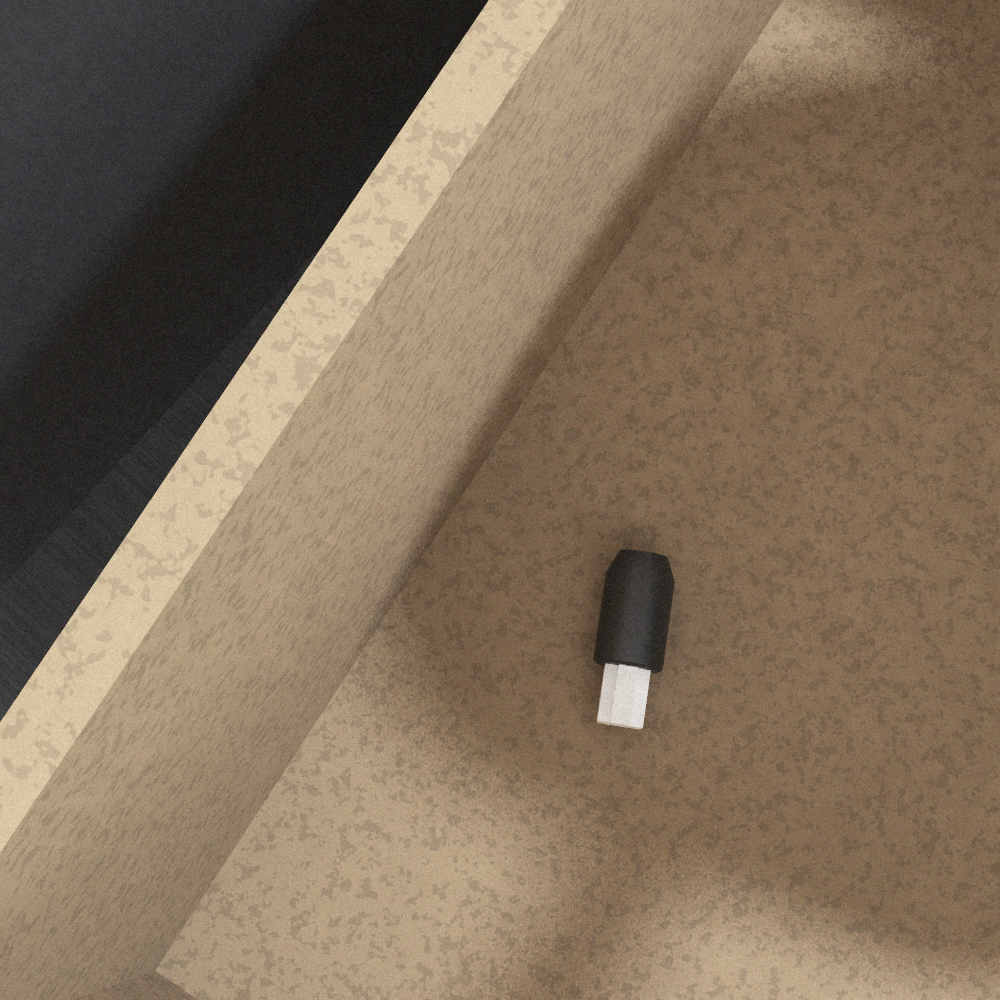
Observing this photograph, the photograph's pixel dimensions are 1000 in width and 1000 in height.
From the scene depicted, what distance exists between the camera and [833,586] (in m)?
0.483

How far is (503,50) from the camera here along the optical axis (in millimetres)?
280

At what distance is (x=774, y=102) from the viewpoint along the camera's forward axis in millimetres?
507

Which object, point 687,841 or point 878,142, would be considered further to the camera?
point 878,142

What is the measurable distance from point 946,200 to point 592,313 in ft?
0.332

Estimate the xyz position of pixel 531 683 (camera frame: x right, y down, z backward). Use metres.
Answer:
(0.008, 0.047, -0.479)

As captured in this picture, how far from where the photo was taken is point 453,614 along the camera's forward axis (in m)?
0.482

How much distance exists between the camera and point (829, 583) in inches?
19.01

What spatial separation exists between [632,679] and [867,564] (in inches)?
2.80

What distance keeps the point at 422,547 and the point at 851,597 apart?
4.43 inches

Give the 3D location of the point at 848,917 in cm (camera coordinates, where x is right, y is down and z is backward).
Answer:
(8.8, 10.5, -46.7)

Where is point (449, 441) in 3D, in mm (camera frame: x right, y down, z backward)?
(-11, -13, -417)

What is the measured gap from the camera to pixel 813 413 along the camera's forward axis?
1.612 feet

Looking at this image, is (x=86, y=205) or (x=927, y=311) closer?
(x=86, y=205)

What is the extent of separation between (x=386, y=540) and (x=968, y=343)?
178mm

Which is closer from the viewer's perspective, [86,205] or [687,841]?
[86,205]

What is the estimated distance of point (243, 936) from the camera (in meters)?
0.468

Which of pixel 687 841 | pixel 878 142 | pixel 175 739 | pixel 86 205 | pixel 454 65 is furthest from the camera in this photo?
pixel 878 142

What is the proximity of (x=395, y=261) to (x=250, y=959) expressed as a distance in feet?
0.819

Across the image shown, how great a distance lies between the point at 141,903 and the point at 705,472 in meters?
0.187

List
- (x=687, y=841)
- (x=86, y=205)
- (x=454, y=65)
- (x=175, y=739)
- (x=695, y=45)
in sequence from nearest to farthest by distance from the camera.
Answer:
(x=454, y=65) → (x=175, y=739) → (x=86, y=205) → (x=695, y=45) → (x=687, y=841)

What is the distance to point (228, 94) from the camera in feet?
1.260

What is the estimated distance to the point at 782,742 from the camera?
476 mm
